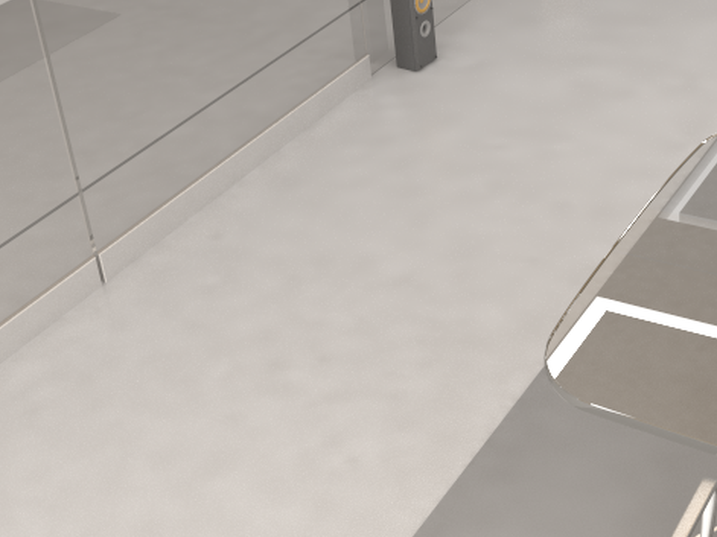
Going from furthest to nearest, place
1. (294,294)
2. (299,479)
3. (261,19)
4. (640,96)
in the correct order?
1. (640,96)
2. (261,19)
3. (294,294)
4. (299,479)

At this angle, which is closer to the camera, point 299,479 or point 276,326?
point 299,479

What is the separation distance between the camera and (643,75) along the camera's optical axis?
560cm

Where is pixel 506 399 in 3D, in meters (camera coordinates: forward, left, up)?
(3.93, -0.43, -0.38)

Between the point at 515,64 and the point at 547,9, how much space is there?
24.2 inches

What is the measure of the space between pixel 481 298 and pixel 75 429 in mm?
1310

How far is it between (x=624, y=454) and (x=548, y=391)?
0.34 meters

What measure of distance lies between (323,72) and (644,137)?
4.40 ft

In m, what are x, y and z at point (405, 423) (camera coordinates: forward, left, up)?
(3.90, -0.14, -0.44)

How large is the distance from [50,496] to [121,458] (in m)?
0.21

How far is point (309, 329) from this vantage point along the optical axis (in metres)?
4.33

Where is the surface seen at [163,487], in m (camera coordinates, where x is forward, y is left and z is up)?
(3.79, 0.53, -0.59)

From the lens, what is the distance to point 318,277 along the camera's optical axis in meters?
4.58

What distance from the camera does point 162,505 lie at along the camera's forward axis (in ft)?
12.2

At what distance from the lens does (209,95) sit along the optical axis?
494 cm

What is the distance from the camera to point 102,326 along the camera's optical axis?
176 inches

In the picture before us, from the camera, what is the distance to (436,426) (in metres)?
3.87

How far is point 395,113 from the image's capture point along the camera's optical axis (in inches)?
218

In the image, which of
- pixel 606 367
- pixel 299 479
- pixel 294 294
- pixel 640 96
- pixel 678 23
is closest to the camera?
pixel 606 367

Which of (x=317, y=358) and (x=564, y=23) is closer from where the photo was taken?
(x=317, y=358)

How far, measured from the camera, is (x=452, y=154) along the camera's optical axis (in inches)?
205

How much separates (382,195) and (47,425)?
60.2 inches

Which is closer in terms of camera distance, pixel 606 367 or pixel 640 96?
pixel 606 367
